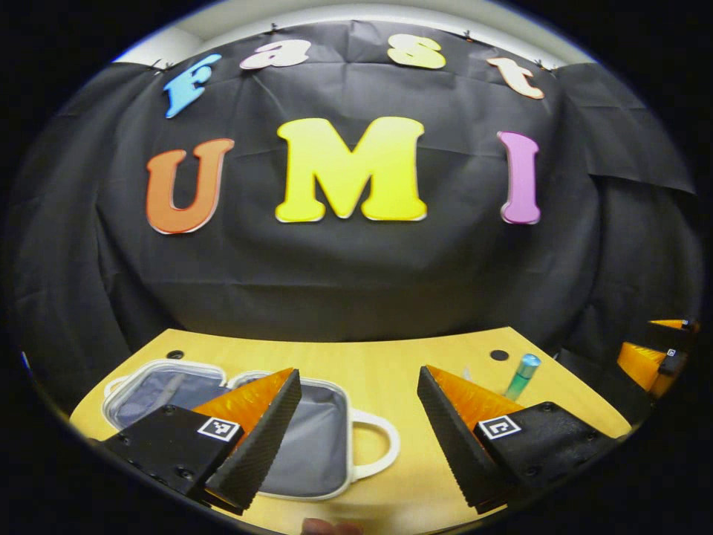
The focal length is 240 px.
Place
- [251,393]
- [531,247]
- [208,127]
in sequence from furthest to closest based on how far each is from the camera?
[531,247] → [208,127] → [251,393]

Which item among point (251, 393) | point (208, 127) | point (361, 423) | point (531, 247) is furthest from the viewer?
point (531, 247)

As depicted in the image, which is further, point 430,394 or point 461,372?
point 461,372

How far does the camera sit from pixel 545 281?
55.8cm

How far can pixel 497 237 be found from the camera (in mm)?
527

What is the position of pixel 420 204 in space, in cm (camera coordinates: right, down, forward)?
(14.5, -16.2, 50.3)

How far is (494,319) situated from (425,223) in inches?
15.20

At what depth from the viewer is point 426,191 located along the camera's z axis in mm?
496

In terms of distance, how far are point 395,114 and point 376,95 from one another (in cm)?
7.8

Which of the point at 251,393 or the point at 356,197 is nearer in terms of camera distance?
the point at 251,393

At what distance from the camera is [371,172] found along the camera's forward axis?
0.483 meters

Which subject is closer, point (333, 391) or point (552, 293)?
point (333, 391)

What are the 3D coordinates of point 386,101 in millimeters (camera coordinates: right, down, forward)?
(68, -460, 435)

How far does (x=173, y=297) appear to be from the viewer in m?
0.529

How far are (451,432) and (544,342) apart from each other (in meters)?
0.892

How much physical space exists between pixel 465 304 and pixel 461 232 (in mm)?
214

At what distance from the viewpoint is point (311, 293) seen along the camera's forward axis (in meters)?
0.543

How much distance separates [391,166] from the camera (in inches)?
18.88

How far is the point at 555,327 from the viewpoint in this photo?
615 millimetres

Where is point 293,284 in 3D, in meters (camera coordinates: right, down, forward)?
(-0.147, 0.044, 0.535)

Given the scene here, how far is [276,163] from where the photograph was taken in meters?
0.467

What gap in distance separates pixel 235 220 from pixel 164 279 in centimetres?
31.7

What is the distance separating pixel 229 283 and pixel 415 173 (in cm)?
53.6
